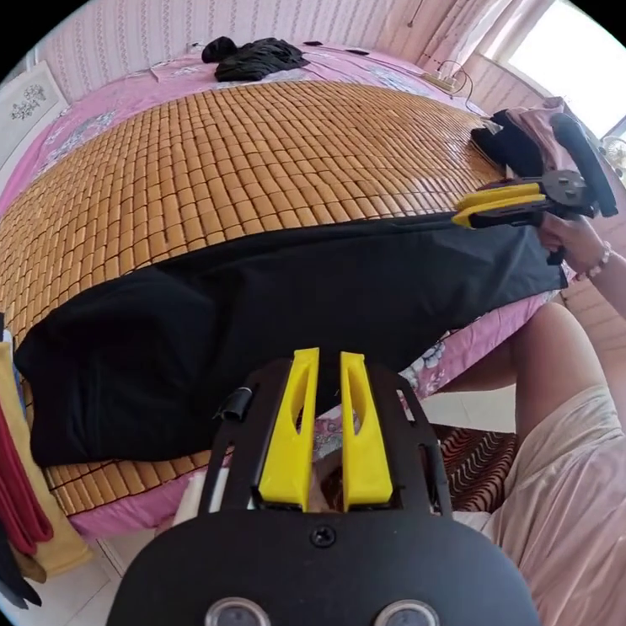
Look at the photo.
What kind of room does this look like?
It looks like a bedroom with pink patterned walls and a bright window.

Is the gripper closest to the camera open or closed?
It is open, with a gap between its two fingers.

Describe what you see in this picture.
A person holding a gripper with yellow fingers sits beside a bed where a pair of black trousers is laid out, with another gripper with yellow fingers in the foreground.

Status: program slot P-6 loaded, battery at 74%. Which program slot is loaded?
Program slot P-6 is loaded.

Point <284, 302> — depth?
235 mm

